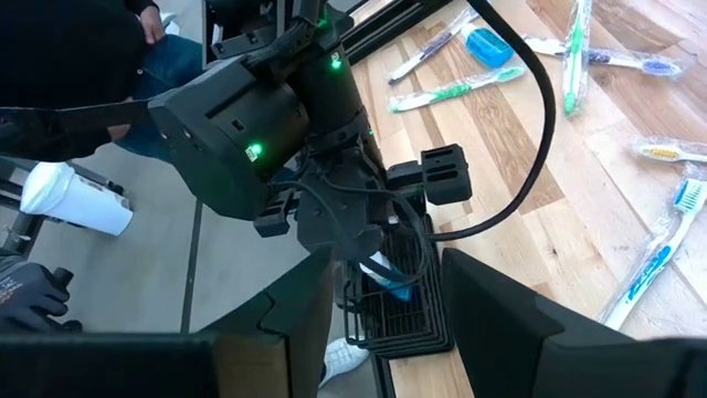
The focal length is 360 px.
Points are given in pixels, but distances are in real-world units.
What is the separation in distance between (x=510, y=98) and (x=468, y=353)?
0.433 m

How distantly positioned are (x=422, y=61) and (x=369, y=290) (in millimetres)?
376

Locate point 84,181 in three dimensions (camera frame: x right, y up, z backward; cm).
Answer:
(-188.3, 13.1, -248.1)

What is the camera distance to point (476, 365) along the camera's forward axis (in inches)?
3.22

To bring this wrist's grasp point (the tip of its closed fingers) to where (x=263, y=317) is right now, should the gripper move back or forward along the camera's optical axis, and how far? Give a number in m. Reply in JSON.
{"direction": "back", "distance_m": 0.045}

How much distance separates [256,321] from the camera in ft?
0.207

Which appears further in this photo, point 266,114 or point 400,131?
point 400,131

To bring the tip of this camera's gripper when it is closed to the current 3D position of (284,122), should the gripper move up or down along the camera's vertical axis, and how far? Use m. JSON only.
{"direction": "up", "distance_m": 0.062}

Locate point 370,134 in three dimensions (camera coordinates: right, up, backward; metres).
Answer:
(0.013, 0.049, -0.267)

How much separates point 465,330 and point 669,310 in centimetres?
30.4

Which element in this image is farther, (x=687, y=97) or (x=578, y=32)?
(x=578, y=32)

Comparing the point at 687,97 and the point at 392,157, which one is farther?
the point at 392,157

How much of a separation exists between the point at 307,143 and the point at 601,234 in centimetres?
28.5

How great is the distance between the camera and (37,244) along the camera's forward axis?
269.9 centimetres

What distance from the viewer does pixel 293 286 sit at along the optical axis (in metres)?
0.077

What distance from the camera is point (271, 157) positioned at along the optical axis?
0.193m

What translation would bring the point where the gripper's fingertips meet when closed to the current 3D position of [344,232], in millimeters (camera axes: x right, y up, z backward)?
(-17, -1, -112)

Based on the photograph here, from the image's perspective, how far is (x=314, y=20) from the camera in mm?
190

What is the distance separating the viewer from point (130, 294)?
2217 millimetres

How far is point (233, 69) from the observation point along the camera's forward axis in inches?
7.49

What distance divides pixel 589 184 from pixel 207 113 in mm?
358

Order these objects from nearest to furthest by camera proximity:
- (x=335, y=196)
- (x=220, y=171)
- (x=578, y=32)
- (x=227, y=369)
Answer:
1. (x=227, y=369)
2. (x=220, y=171)
3. (x=335, y=196)
4. (x=578, y=32)

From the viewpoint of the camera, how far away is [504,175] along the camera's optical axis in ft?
1.338

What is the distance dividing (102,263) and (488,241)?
3.012 m

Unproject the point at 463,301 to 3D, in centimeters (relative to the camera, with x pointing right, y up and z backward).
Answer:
(2.7, -2.5, -8.7)

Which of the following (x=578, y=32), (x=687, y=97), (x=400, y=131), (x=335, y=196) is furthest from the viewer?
(x=400, y=131)

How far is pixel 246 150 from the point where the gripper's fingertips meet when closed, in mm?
105
